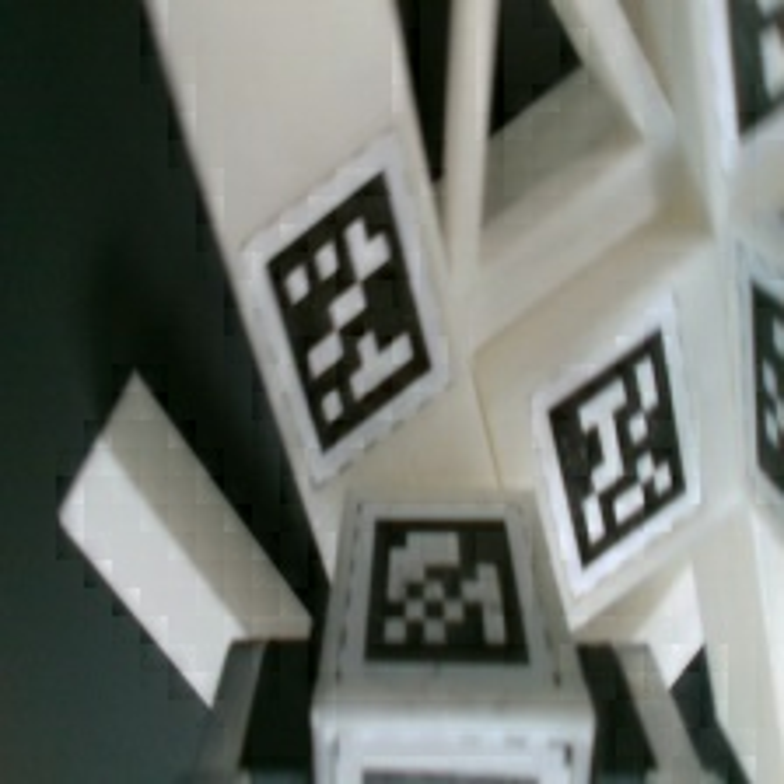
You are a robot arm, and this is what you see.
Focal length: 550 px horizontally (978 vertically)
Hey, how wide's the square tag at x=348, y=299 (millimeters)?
25 mm
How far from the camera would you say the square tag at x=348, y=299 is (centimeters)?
8.3 cm
